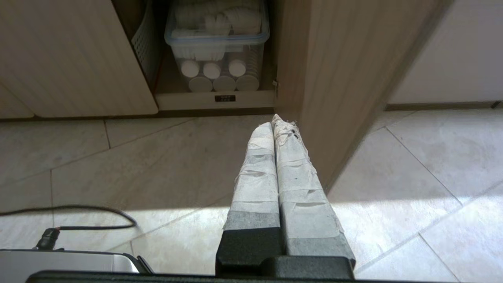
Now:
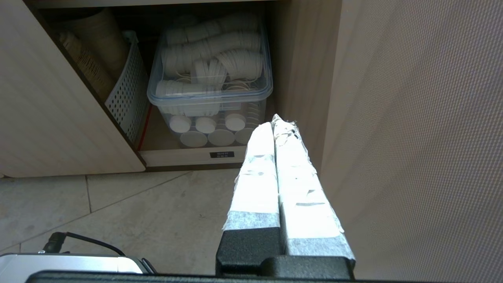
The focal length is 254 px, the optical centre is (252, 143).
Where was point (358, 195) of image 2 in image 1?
[328, 69]
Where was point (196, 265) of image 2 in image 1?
[203, 186]
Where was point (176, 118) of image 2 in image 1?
[187, 63]
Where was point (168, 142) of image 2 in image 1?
[178, 89]
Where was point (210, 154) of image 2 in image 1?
[215, 97]
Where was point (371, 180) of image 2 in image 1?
[334, 48]
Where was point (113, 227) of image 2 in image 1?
[130, 158]
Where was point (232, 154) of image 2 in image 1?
[233, 98]
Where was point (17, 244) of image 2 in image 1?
[48, 171]
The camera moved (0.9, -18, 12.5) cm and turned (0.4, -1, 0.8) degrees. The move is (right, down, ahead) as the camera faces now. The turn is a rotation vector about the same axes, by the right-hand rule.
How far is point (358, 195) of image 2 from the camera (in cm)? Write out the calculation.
In image 1: (328, 69)
Lens distortion: small
Corrected for the turn = (328, 69) rotated by (-0.4, 1, -0.8) degrees = (332, 69)
Disparity in y = 69 - 195 = -126 px
Pixels from centre = 69 - 143 = -74 px
Depth = (focal length * move down - pixels from centre * move ahead) / disparity = (254 * (-18) - (-74) * 12.5) / (-126) = (-4572 - (-925)) / (-126) = -3647 / (-126) = 28.9 cm
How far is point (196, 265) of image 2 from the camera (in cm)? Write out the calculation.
In image 1: (203, 186)
Lens distortion: small
Corrected for the turn = (203, 186) rotated by (-0.4, 1, -0.8) degrees = (208, 188)
Disparity in y = 188 - 265 = -77 px
Pixels from centre = 188 - 143 = 45 px
Depth = (focal length * move down - pixels from centre * move ahead) / disparity = (254 * (-18) - 45 * 12.5) / (-77) = (-4572 - 562.5) / (-77) = -5134.5 / (-77) = 66.7 cm
